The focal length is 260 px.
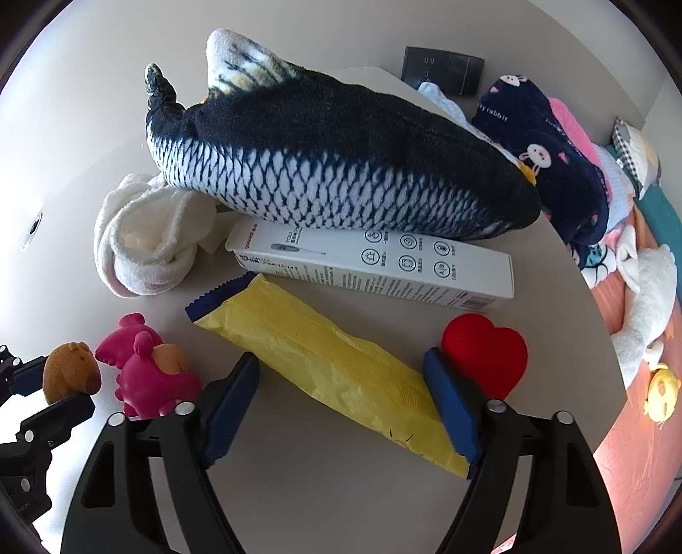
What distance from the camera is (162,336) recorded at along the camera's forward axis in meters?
0.13

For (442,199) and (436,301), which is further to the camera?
(436,301)

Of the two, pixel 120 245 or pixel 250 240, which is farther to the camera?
pixel 250 240

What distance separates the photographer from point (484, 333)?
102 mm

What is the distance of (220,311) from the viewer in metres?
0.11

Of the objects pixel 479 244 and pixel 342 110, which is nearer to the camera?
pixel 342 110

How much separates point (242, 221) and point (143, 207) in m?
0.06

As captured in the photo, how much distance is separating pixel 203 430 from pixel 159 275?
0.267ft

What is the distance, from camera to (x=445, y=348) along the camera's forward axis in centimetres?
10.9

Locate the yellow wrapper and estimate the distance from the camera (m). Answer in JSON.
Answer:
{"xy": [324, 358], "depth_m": 0.101}

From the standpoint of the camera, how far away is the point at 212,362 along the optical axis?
4.80 inches

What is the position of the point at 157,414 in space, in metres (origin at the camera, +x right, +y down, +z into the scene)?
(-0.079, 0.055, 0.082)

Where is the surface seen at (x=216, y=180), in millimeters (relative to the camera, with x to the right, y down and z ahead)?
(-49, -41, 88)

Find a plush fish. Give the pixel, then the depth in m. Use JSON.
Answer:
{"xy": [341, 171], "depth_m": 0.082}

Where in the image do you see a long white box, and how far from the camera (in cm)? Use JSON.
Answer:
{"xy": [384, 269], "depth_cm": 11.3}

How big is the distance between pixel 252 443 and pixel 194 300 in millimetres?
83

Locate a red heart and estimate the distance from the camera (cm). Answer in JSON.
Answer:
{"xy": [486, 354], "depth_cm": 9.7}

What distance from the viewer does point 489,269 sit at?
0.377 ft

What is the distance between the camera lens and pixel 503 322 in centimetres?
13.2

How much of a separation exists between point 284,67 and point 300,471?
0.17 metres

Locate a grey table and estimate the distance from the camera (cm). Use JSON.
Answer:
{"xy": [324, 477], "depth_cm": 10.1}

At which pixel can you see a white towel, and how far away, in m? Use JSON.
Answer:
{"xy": [145, 239], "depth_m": 0.075}

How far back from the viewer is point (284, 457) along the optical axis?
0.343ft
